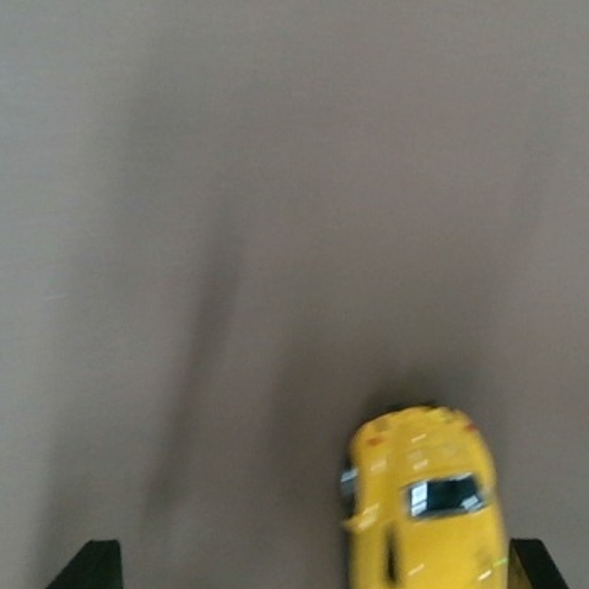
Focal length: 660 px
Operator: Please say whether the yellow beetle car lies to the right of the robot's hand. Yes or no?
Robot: yes
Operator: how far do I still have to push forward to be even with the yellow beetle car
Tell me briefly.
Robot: Close to 1.5 centimeters.
